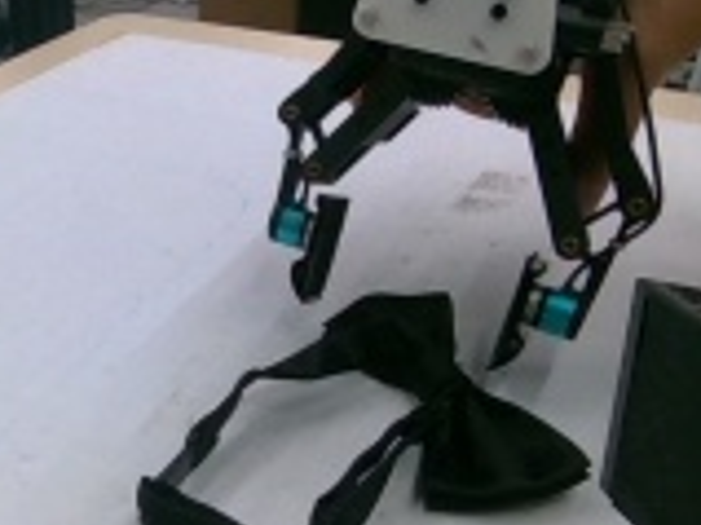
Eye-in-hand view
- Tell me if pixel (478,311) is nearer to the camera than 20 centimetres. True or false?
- False
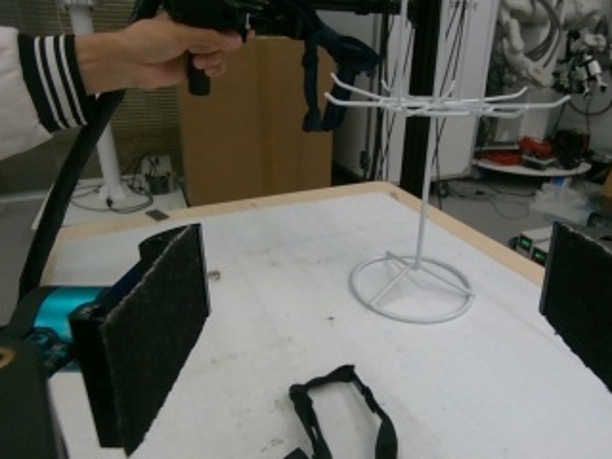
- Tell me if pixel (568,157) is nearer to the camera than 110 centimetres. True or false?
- False
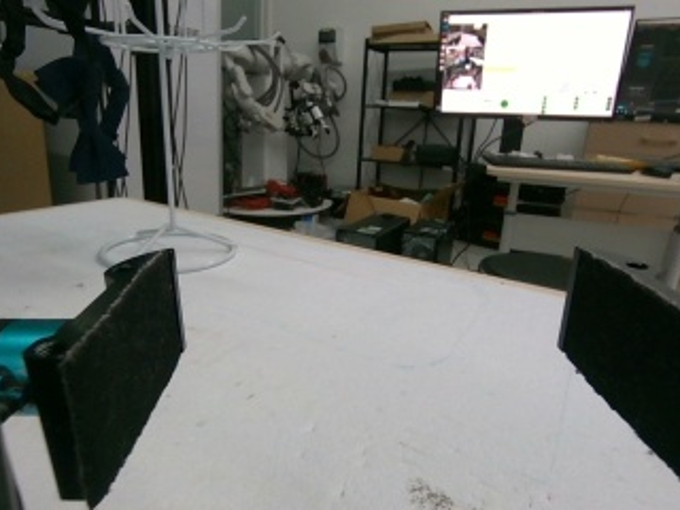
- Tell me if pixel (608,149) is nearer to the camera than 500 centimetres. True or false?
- True
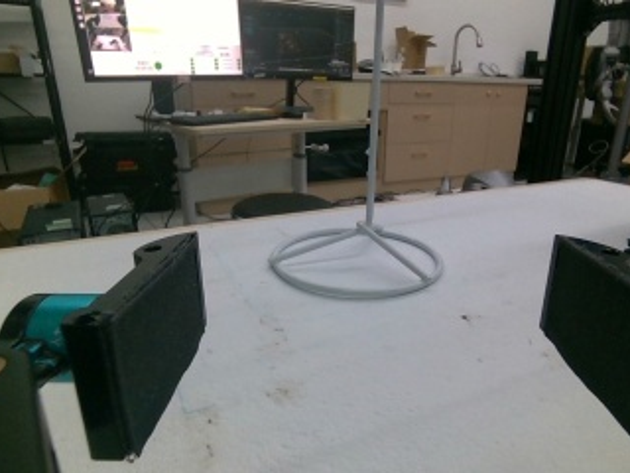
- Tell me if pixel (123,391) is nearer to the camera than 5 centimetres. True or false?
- False
